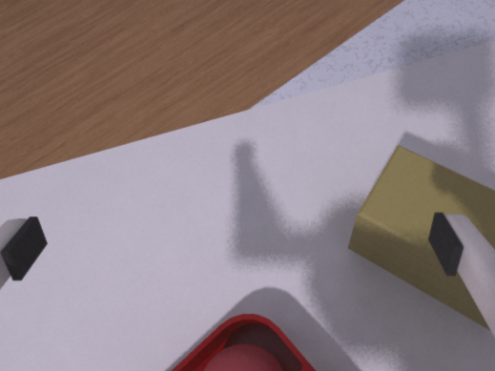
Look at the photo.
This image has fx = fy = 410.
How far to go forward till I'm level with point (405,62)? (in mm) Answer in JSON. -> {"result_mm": 211}
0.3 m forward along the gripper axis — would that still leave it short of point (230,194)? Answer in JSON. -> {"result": false}
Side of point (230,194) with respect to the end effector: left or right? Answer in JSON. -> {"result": "left"}
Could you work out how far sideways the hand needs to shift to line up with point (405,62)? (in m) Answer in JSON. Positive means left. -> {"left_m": -0.109}
